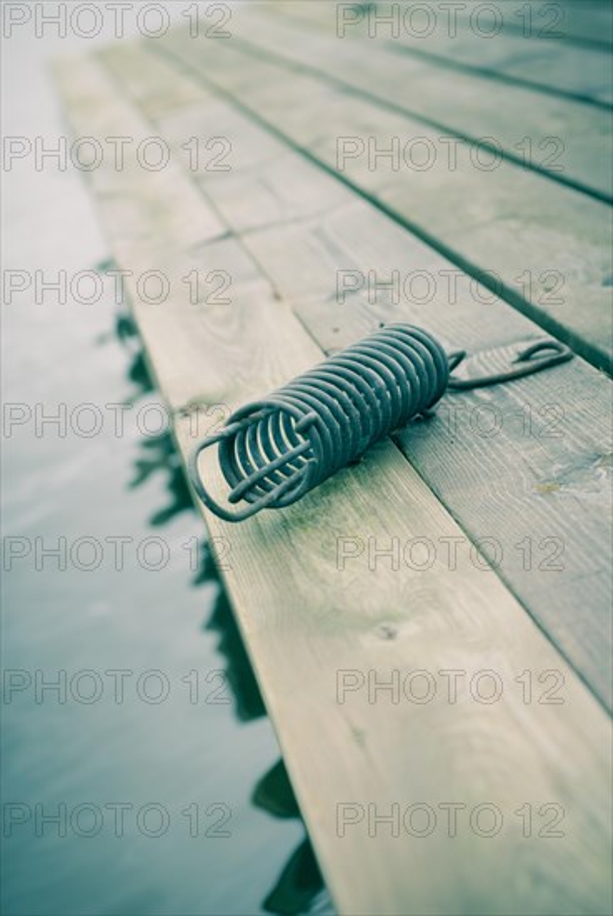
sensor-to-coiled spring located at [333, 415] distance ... 62.9cm.
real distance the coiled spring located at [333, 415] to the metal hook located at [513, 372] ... 12.7cm.
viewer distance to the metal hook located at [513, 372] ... 70.2cm.
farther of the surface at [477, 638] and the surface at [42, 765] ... The surface at [42, 765].
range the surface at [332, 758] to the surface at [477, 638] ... 8.5cm.
